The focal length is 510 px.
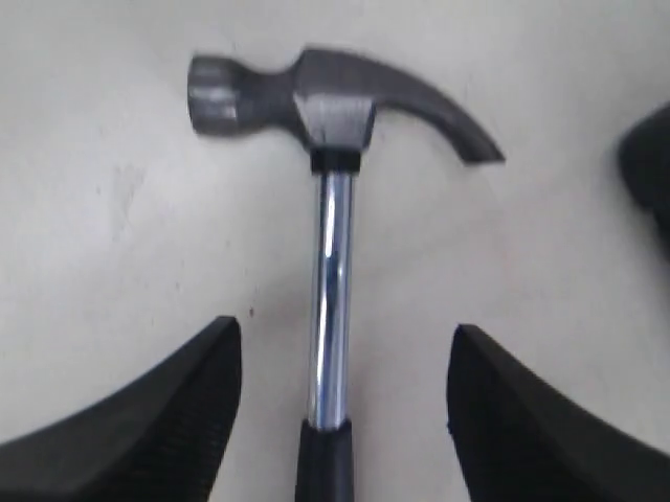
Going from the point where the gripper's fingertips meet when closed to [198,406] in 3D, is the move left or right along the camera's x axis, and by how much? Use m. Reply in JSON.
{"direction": "left", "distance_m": 0.025}

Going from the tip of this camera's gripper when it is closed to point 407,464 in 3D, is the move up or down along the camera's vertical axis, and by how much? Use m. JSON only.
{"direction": "down", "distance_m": 0.053}

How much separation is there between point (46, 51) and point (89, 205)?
2.00 inches

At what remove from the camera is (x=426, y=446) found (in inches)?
7.48

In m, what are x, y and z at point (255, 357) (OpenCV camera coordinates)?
(-0.028, 0.045, 0.183)

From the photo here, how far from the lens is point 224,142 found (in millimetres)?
175

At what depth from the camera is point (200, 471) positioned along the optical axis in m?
0.091

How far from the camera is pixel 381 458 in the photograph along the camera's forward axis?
18.9cm

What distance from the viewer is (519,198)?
0.603ft

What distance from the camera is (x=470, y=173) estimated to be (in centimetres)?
18.2

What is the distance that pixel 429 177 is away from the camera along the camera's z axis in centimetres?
18.1

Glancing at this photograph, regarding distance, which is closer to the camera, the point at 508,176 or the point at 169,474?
the point at 169,474

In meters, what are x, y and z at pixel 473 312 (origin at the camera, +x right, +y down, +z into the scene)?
(0.050, 0.030, 0.187)

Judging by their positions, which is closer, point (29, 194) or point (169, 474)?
point (169, 474)

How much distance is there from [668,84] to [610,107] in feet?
0.073

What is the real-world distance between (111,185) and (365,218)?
87 mm

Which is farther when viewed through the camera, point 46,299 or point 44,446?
point 46,299

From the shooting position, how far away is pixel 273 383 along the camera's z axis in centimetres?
18.4

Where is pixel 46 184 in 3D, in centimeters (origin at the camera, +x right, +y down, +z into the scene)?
(-9.5, -1.5, 17.2)

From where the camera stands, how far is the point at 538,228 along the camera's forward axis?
0.609 feet

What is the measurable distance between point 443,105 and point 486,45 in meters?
0.031

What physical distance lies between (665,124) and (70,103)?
186 mm

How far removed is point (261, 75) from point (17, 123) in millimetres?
82

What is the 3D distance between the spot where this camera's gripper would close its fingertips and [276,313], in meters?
0.066

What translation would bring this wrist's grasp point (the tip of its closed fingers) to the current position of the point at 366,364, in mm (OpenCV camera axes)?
(10, 15, 66)
